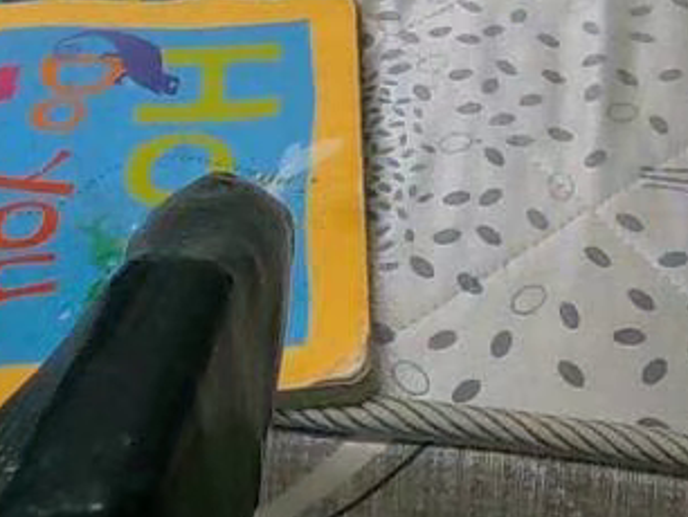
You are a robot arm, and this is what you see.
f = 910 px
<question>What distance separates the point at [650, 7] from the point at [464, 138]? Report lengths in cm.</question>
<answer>9.2 cm</answer>
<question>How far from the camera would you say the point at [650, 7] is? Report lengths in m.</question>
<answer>0.315 m</answer>
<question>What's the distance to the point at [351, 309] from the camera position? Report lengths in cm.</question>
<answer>24.8 cm</answer>
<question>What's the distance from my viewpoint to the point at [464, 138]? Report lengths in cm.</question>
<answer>28.8 cm</answer>
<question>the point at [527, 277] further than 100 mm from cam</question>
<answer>yes</answer>
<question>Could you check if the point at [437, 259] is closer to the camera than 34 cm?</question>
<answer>yes</answer>
